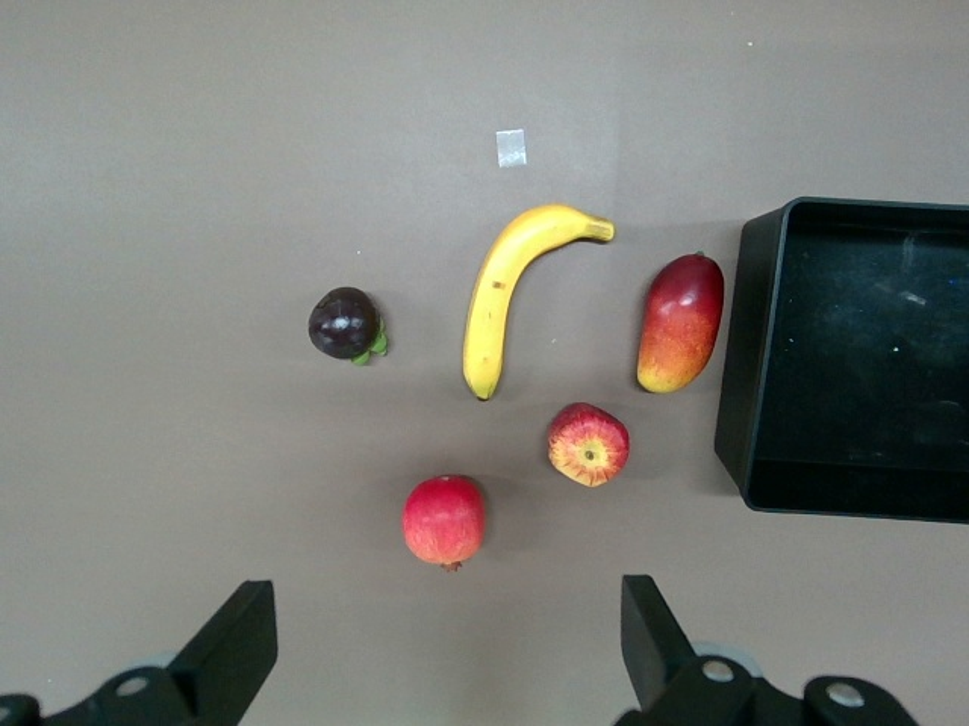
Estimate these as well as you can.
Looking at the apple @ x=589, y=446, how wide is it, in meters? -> Around 0.070 meters
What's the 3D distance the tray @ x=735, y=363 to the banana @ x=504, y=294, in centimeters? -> Around 20.7 centimeters
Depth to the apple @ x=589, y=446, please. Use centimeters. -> Around 49.1 centimeters
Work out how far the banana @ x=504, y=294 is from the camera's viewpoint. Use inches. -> Around 19.6 inches
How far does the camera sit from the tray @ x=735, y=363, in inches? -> Around 19.9 inches
